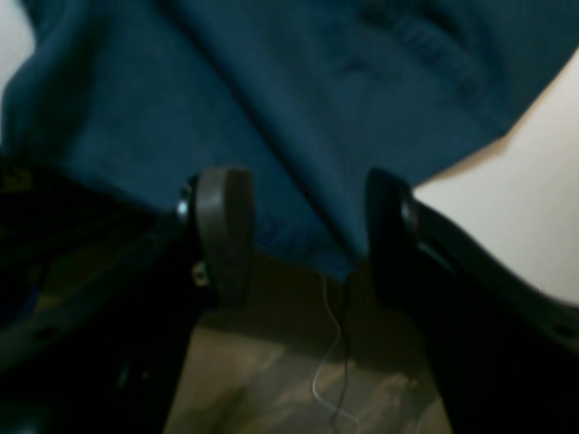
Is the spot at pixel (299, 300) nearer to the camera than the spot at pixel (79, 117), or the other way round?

The spot at pixel (79, 117).

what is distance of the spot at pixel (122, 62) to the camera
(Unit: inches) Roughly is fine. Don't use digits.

Seven inches.

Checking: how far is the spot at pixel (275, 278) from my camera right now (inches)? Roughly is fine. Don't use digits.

Thirty-eight inches.

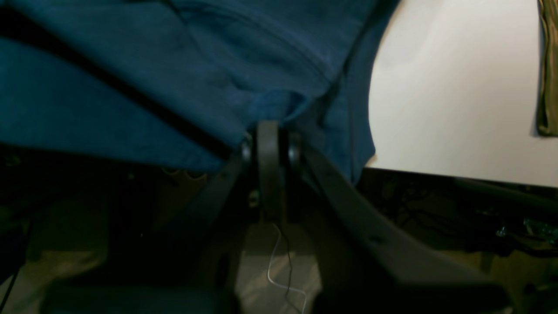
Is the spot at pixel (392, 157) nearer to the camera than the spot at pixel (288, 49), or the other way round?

The spot at pixel (288, 49).

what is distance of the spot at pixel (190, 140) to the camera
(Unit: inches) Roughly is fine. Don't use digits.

Seven inches.

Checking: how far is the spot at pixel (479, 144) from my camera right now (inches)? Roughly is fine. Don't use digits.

Ten inches.

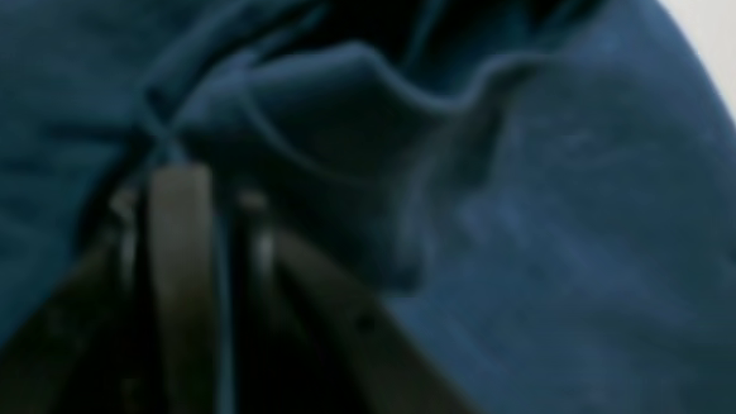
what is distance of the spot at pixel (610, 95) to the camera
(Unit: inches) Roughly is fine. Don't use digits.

Eight inches.

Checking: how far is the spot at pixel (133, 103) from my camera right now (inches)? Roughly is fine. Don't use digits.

Seven inches.

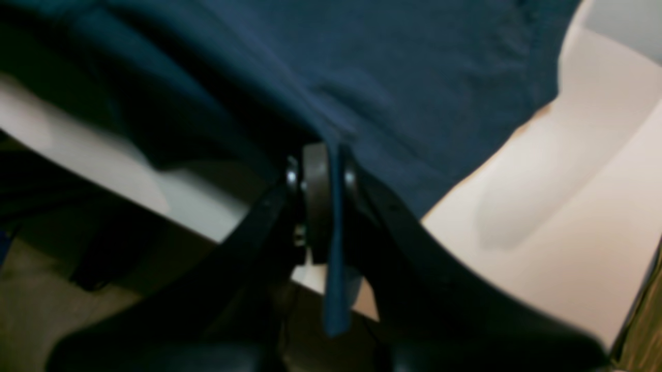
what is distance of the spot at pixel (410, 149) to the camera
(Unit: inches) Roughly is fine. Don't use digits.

Seven inches.

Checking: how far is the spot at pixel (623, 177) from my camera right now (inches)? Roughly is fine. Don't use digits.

Ten inches.

